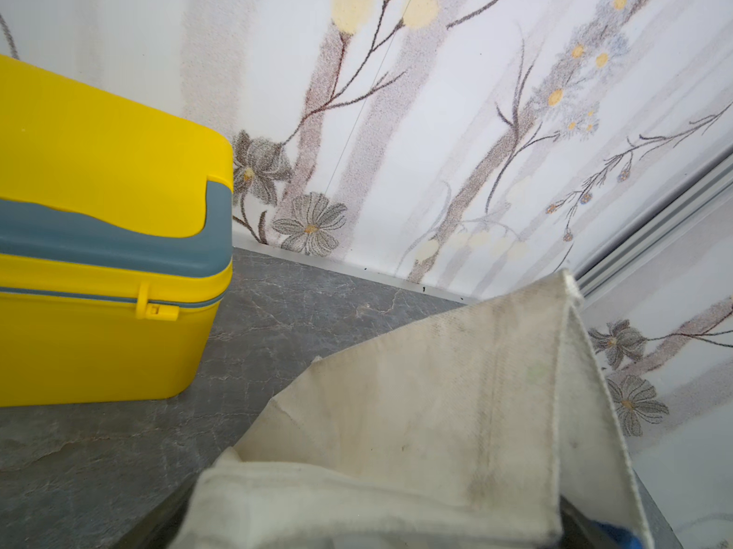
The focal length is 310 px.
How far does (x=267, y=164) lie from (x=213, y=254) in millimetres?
239

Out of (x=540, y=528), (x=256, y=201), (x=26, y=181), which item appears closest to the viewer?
(x=540, y=528)

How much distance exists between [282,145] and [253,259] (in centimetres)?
13.6

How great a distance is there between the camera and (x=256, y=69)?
319 millimetres

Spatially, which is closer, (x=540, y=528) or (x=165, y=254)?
(x=540, y=528)

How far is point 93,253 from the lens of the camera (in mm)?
154

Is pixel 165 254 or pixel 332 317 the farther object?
pixel 332 317

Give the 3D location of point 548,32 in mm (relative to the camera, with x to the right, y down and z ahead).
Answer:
(207, -258, 357)

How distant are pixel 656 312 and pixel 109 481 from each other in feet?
2.574

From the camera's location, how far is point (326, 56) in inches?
12.81

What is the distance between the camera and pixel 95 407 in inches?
8.78

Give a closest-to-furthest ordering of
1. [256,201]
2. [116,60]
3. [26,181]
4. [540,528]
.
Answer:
[540,528], [26,181], [116,60], [256,201]

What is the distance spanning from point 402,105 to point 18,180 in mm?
347

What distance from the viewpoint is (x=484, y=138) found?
0.429 meters

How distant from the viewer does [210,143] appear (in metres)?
0.242

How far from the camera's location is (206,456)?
23.4cm

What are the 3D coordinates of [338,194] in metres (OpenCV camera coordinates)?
(-0.039, -0.105, 0.438)

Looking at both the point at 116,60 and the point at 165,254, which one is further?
the point at 116,60

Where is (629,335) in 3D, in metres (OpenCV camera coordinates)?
(0.501, 0.109, 0.601)

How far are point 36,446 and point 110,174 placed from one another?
0.543 feet

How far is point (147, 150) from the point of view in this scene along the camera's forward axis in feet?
0.687

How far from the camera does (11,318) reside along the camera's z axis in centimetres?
16.0

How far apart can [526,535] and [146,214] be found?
21.2 centimetres
